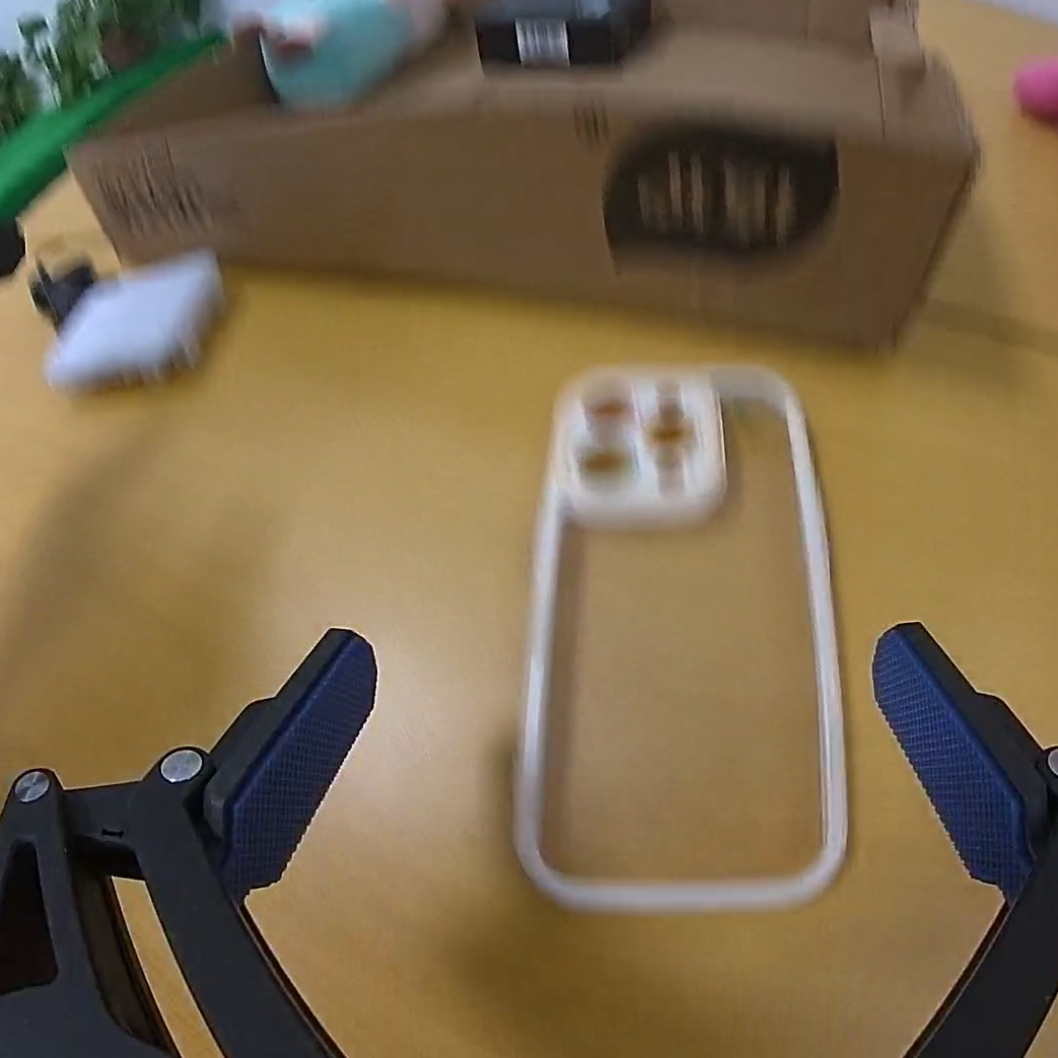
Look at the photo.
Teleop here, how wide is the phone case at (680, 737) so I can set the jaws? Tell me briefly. Looks like 0.079 m.
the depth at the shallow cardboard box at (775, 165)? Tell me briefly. It's roughly 0.154 m from the lens.
